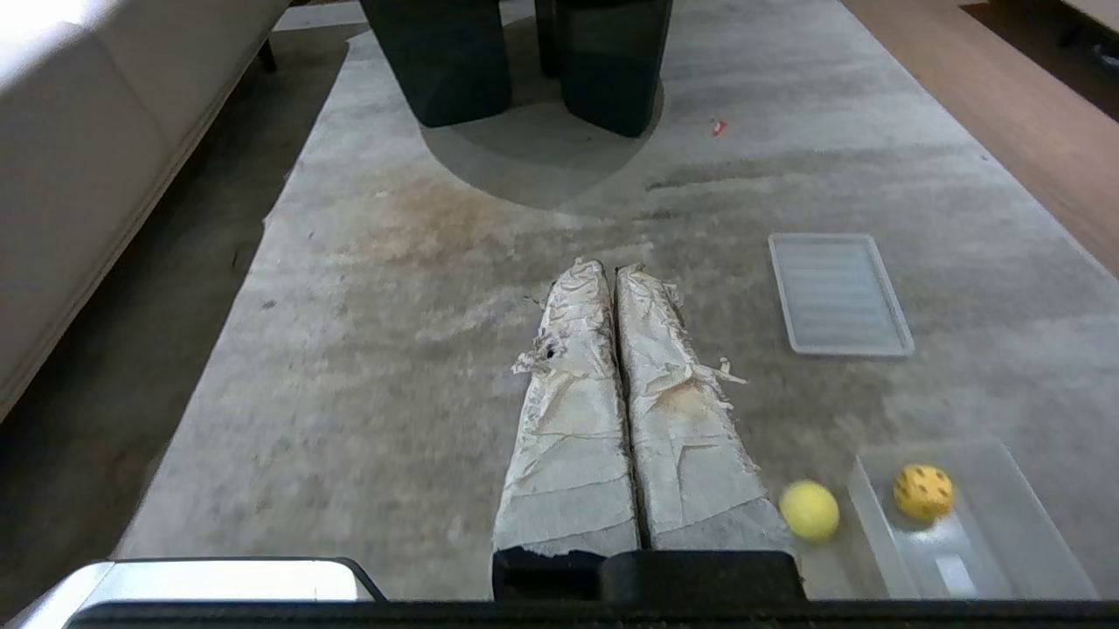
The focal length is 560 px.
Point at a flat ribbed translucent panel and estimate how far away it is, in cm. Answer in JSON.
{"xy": [838, 293], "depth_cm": 94.3}
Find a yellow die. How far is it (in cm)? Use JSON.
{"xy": [922, 491], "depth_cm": 66.6}
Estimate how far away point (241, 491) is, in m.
0.799
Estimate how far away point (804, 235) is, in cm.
104.0
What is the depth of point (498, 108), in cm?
139.7
